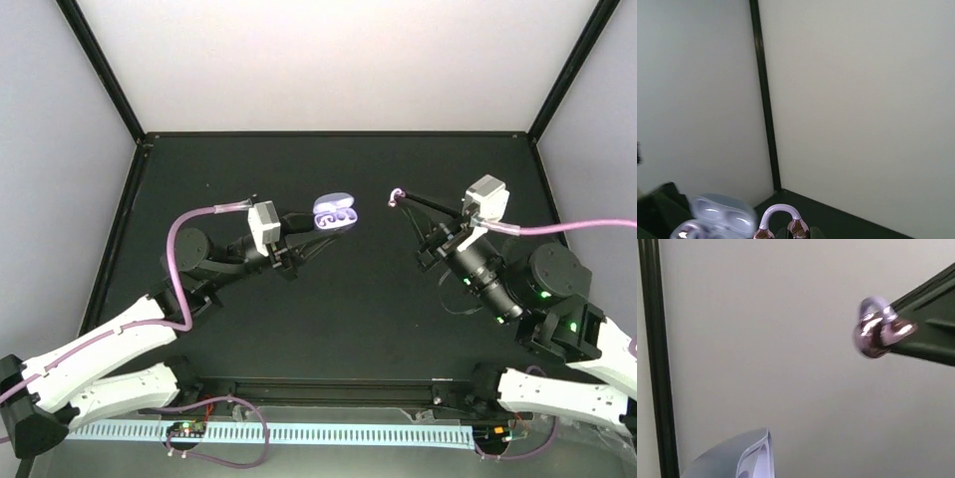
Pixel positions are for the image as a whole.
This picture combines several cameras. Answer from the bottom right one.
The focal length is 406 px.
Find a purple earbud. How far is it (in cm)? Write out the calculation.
Location: (878, 327)
Opposite edges: (860, 350), (893, 310)
Size in the image = sqrt((893 - 860)^2 + (350 - 310)^2) = 52 px
Real size ≈ 2.1 cm
Depth = focal length * real size / size in the image = 406 * 2.1 / 52 = 16.4 cm
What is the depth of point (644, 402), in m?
0.851
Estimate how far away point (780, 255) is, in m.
0.753
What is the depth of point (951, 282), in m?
0.172
